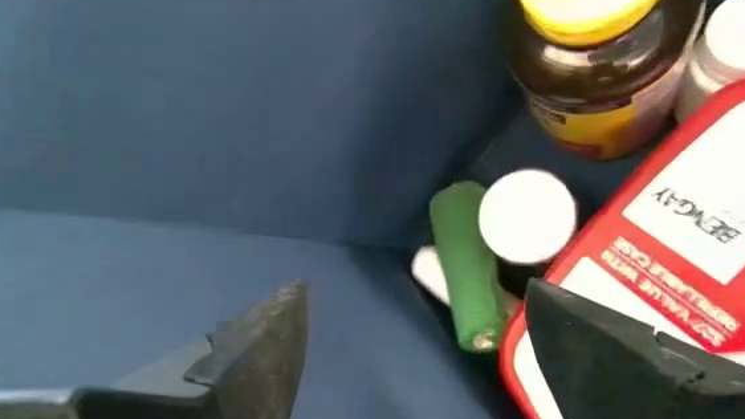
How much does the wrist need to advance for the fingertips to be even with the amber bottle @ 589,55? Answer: 7.0 cm
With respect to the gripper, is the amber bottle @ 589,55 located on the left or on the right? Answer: right
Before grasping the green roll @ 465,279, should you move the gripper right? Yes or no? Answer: yes
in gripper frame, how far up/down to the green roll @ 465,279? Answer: down 5.0 cm
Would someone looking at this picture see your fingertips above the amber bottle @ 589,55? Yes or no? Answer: no
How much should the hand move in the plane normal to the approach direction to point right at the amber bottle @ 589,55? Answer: right 6.4 cm; up 5.7 cm
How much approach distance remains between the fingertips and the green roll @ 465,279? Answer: 10.2 cm
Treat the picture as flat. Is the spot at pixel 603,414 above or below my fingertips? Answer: below
